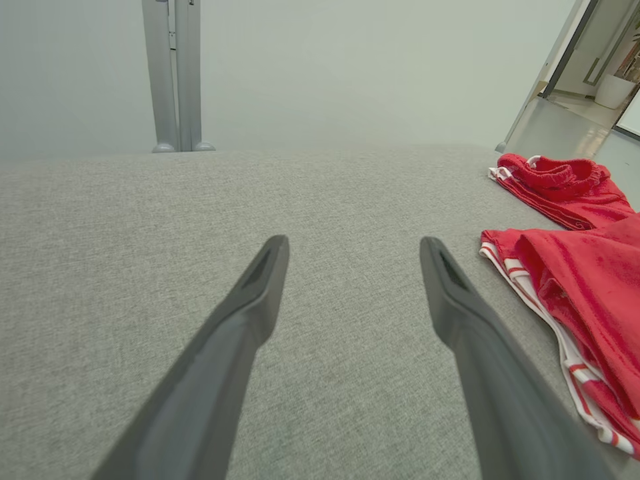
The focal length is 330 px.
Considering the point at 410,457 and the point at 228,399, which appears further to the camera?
the point at 410,457

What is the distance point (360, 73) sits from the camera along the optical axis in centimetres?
67.6

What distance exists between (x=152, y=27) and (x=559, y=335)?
2.069 ft

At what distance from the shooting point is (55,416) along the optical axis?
0.448 feet

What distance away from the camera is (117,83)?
511mm

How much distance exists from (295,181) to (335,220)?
0.071 meters

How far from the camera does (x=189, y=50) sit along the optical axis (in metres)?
0.523

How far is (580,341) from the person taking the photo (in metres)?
0.203

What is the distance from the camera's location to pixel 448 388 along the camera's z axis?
17.7cm

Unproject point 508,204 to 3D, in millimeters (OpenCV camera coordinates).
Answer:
(226, -43, 370)

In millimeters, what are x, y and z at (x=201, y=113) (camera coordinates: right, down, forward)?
(-214, -230, 595)

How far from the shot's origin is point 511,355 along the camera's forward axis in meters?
0.063

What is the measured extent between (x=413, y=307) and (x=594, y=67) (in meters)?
4.889

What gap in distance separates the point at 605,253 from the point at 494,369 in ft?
0.797

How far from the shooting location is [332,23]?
0.585 meters

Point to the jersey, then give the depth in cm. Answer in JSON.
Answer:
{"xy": [625, 299], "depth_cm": 20.4}

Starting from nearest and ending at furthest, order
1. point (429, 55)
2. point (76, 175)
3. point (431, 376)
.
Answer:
point (431, 376) < point (76, 175) < point (429, 55)

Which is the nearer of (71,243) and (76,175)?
(71,243)
